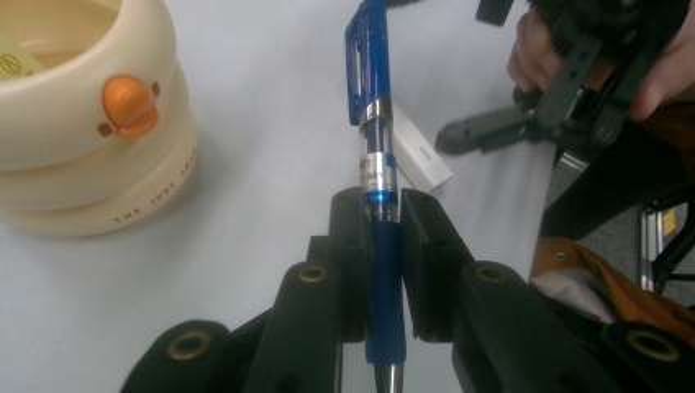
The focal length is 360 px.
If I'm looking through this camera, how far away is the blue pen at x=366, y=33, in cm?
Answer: roughly 10.9 cm
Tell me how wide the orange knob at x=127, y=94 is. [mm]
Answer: roughly 16 mm
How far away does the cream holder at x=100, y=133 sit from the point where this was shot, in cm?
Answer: roughly 11.7 cm
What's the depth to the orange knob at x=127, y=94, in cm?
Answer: roughly 11.6 cm
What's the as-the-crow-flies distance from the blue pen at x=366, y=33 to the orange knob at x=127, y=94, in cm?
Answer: roughly 8.0 cm
